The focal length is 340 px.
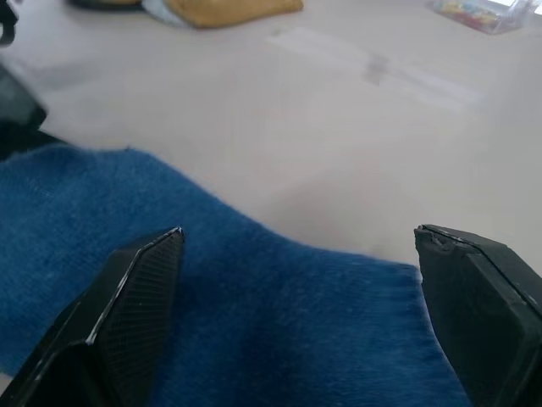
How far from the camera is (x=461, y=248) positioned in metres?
0.074

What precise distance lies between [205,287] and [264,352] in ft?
0.090

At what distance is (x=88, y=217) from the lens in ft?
0.361

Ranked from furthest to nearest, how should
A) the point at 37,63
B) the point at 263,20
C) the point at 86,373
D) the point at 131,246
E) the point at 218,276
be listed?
the point at 263,20 → the point at 37,63 → the point at 218,276 → the point at 131,246 → the point at 86,373

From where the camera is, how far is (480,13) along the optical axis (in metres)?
0.390

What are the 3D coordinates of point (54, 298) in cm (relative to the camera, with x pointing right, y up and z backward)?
(-6.0, -2.7, -9.3)

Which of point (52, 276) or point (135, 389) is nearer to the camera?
point (135, 389)

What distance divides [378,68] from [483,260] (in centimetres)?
24.1

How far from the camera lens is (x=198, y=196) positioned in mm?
133

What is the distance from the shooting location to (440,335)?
8.1 cm

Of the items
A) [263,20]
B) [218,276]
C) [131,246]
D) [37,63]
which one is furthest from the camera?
[263,20]

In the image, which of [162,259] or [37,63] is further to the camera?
[37,63]

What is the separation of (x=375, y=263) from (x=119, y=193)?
0.096 metres

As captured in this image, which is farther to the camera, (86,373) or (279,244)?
(279,244)

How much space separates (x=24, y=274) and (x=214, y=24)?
0.249m

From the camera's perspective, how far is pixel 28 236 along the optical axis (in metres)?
0.103

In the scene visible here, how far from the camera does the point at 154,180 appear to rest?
13.4 centimetres

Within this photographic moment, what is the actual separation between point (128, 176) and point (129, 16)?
225mm

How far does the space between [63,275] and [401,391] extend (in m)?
0.103

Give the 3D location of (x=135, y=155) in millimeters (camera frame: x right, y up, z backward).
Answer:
(-55, 20, -140)

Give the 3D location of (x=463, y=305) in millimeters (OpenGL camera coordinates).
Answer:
(43, -22, -72)

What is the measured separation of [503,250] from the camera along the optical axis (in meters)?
0.071

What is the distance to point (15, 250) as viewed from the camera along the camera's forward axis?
0.101 metres
